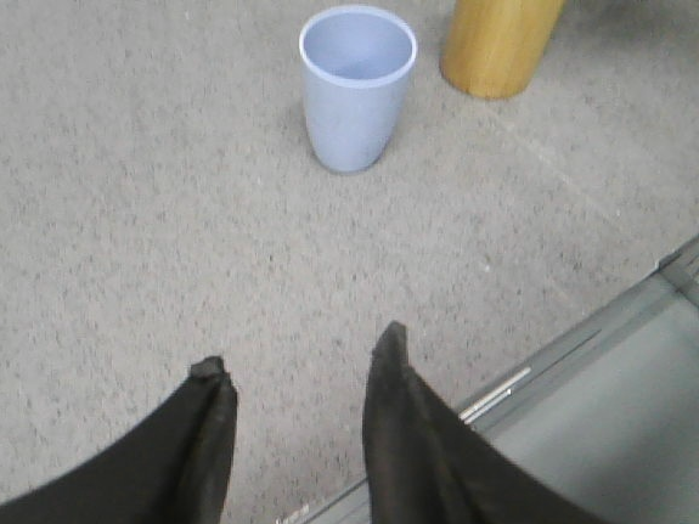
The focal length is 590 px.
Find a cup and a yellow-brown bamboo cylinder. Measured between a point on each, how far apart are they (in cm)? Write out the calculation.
Cup: pixel (356, 49), depth: about 44.0 cm
Yellow-brown bamboo cylinder: pixel (497, 39), depth: about 47.0 cm
Offset in the image plane: about 11.4 cm
Depth offset = 47.0 - 44.0 = 3.0 cm
Total distance = sqrt(offset in the image plane^2 + depth offset^2) = sqrt(11.4^2 + 3.0^2) = 11.8 cm
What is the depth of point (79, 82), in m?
0.53
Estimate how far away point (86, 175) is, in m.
0.47
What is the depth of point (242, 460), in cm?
35.9
